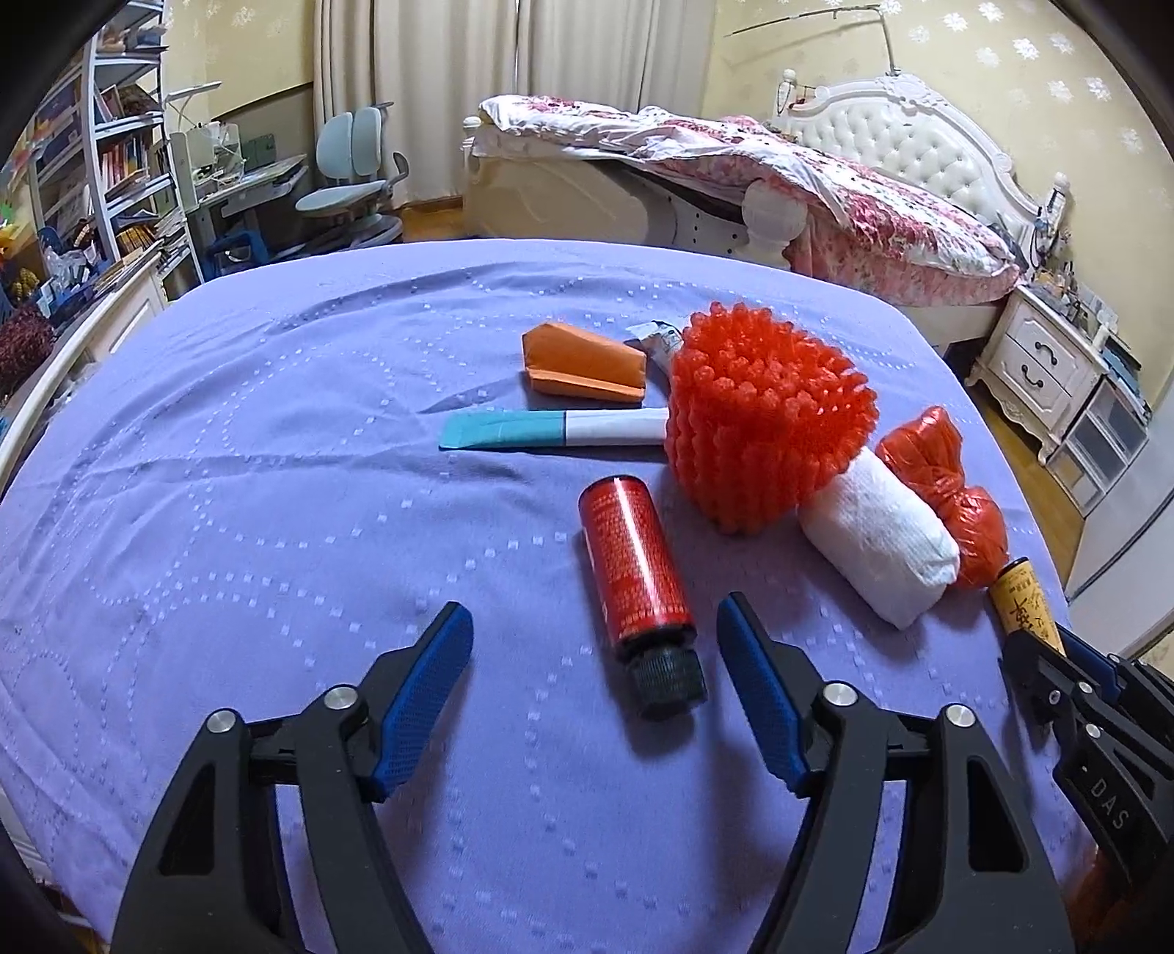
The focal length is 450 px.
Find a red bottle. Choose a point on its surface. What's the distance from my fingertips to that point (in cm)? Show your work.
Where the fingertips would meet: at (589, 611), depth ≈ 13.1 cm
Red bottle: at (642, 594), depth ≈ 11.4 cm
Forward = object depth − fingertip depth = 11.4 − 13.1 = -1.7 cm
Right of the fingertips ≈ 1.4 cm
Down from the fingertips ≈ -0.9 cm
Total distance = √(forward² + right² + down²) = √((-1.7)² + 1.4² + (-0.9)²) = 2.4 cm
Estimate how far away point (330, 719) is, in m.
0.063
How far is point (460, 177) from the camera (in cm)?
209.3
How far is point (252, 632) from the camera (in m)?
0.113
